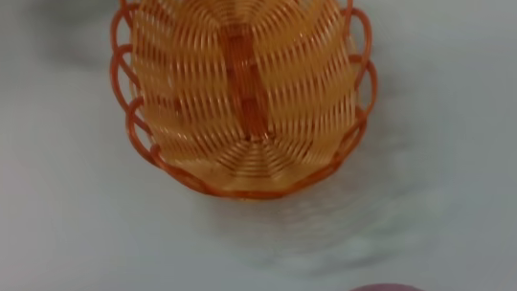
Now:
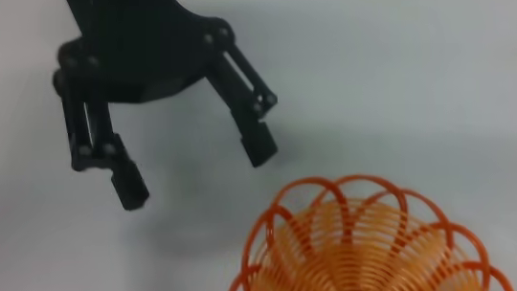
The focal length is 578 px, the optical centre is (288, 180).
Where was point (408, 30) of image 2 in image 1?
out of view
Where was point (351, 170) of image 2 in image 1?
out of view
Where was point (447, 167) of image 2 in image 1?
out of view
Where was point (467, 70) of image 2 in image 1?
out of view
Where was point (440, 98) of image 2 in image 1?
out of view
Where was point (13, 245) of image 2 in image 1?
out of view
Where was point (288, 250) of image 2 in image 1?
out of view
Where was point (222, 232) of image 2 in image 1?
out of view
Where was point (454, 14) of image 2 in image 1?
out of view
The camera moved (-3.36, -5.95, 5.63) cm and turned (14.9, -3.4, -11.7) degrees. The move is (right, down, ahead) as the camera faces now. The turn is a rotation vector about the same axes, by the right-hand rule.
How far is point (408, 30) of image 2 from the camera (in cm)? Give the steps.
Same point in image 1: out of view, so can't triangulate
Depth by eye ≈ 43.3 cm
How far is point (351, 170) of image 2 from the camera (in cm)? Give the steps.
Same point in image 1: out of view, so can't triangulate
Depth by eye ≈ 34.1 cm
